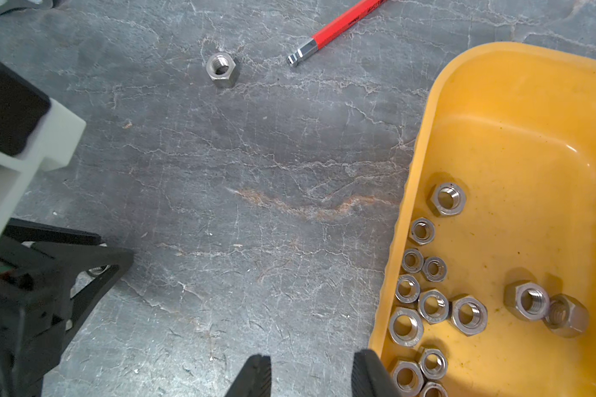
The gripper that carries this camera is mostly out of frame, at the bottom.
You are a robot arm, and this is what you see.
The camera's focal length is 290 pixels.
Move the jaws to point at the red-handled wrench: how far each way in cm? Roughly is fine.
right by 3 / up by 13

How far forward, along the gripper's axis, is the red-handled wrench from the tips of the jaws in cm? Roughly is fine. Leave out the unit.
24

How far must the jaws travel forward to reach the level of the shiny silver hex nut near (x=566, y=320) in cm? Roughly is fine. Leave out the unit.
8

Move the jaws to point at the small silver hexagonal metal nut near (x=222, y=71): how far each way in cm? Roughly is fine.
left by 8 / up by 8

So how far away from us is the small silver hexagonal metal nut near (x=222, y=71) in this picture in cm? Roughly is fine. Leave out the unit.
26

